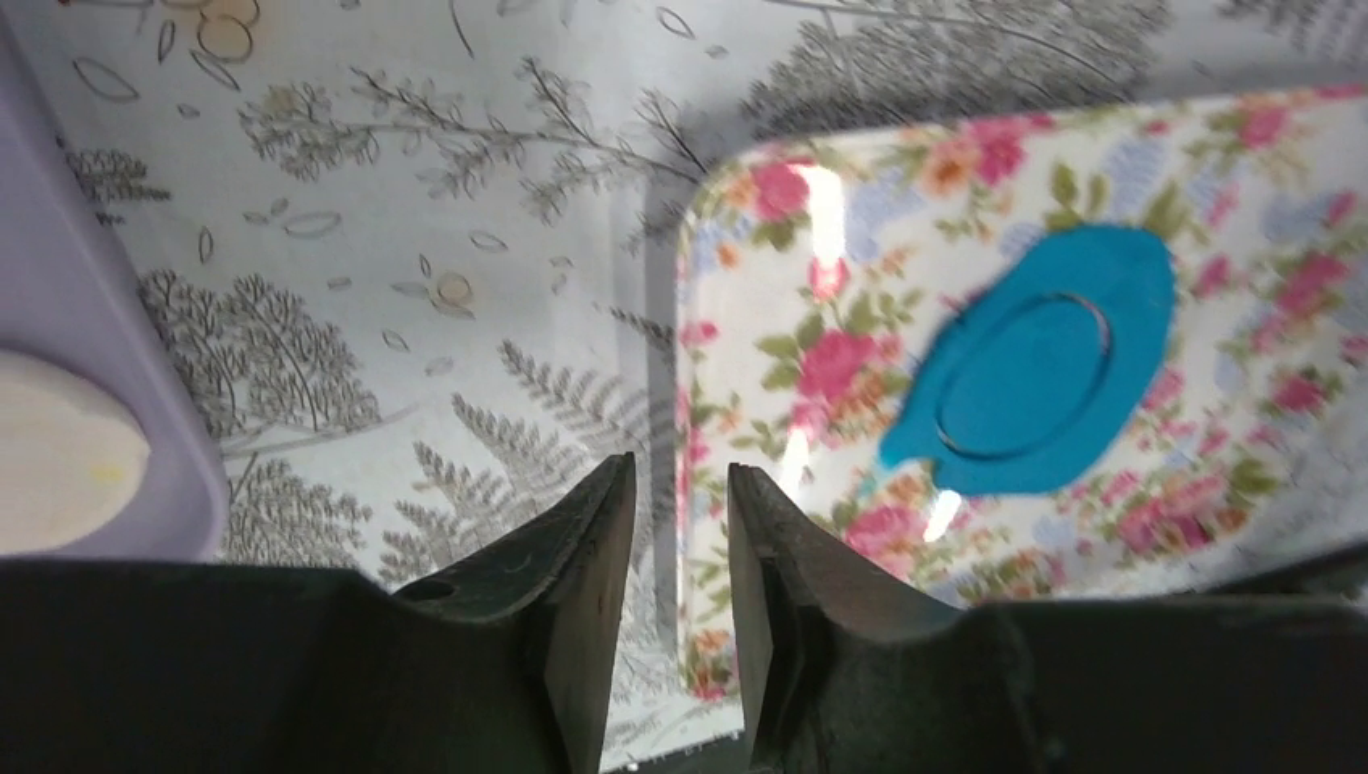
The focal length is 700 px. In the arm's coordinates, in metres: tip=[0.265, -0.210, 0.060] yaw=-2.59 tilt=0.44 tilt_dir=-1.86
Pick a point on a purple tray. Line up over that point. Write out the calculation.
Purple tray: pixel (73, 321)
Going straight down, the gripper lands at: (617, 366)
Gap right in the picture ≈ -0.110 m
Gap up in the picture ≈ 0.035 m
Picture right, in the arm's axes = (cos(yaw), sin(yaw)) = (cos(-2.59), sin(-2.59)) = (-0.852, -0.524)
Picture up, in the arm's axes = (-sin(yaw), cos(yaw)) = (0.524, -0.852)
Move = gap right · picture right + gap up · picture up = -0.110 · (-0.852, -0.524) + 0.035 · (0.524, -0.852) = (0.112, 0.028) m
Target = tip + move = (0.265, -0.210) + (0.112, 0.028) = (0.377, -0.182) m
Length of the move = √(0.112² + 0.028²) = 0.115 m
Lined up before moving (within 0.02 m)? 0.115 ≥ 0.02, so no
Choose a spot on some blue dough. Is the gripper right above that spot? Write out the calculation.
Blue dough: pixel (1042, 363)
Going straight down, the gripper lands at: (617, 366)
Gap right in the picture ≈ 0.145 m
Gap up in the picture ≈ -0.022 m
Picture right, in the arm's axes = (cos(yaw), sin(yaw)) = (cos(-2.59), sin(-2.59)) = (-0.852, -0.524)
Picture up, in the arm's axes = (-sin(yaw), cos(yaw)) = (0.524, -0.852)
Move = gap right · picture right + gap up · picture up = 0.145 · (-0.852, -0.524) + (-0.022) · (0.524, -0.852) = (-0.135, -0.057) m
Target = tip + move = (0.265, -0.210) + (-0.135, -0.057) = (0.130, -0.267) m
Length of the move = √((-0.135)² + (-0.057)²) = 0.147 m
Lined up (within 0.02 m)? 0.147 ≥ 0.02, so no
